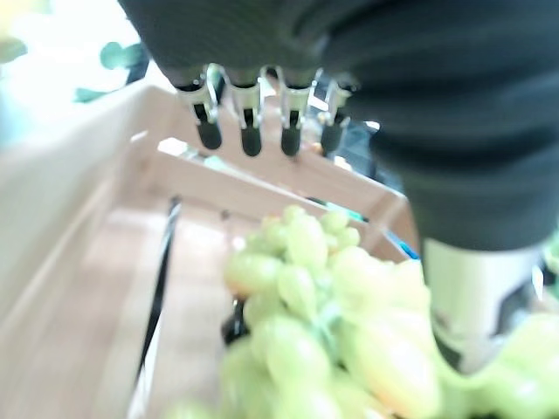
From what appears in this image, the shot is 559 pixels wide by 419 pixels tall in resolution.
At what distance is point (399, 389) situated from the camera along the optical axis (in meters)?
0.091

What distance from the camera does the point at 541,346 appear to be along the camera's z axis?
11.4 cm

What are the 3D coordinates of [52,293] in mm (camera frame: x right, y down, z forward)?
(-120, 35, 141)

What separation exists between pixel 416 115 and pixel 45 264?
0.159 m

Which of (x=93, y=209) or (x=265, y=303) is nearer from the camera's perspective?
(x=265, y=303)

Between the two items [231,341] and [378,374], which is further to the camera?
[231,341]

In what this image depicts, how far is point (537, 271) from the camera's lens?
7.8 cm

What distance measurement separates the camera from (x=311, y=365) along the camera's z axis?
0.097m

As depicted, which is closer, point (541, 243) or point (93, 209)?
point (541, 243)

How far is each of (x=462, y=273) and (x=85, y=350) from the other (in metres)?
0.172

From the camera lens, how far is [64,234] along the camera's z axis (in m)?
0.135

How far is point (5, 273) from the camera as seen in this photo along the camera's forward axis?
100 mm

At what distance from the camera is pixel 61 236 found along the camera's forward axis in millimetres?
134

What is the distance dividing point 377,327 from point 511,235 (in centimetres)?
6.1

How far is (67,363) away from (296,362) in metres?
0.117

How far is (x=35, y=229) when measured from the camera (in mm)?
110

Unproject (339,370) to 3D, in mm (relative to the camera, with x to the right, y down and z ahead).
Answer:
(20, 55, 103)

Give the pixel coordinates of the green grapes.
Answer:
(323, 332)
